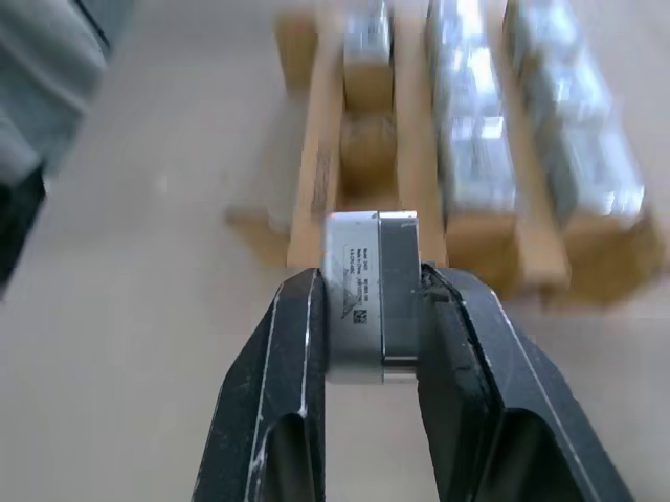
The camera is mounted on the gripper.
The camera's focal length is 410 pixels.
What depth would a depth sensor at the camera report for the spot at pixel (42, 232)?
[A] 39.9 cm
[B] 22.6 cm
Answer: [B]
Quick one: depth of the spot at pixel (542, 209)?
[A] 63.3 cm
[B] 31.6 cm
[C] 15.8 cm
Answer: [C]
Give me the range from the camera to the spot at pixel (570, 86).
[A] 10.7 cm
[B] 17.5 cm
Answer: [B]
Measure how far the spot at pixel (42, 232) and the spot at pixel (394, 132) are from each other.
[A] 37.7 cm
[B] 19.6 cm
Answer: [B]
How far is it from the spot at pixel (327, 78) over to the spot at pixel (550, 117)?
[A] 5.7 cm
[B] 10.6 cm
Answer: [B]
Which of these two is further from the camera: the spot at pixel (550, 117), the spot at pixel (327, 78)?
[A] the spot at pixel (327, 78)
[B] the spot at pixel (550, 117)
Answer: [A]
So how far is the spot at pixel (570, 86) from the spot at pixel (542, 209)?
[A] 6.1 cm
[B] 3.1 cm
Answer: [A]
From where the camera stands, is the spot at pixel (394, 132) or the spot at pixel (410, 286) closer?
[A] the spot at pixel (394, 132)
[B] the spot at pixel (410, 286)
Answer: [B]
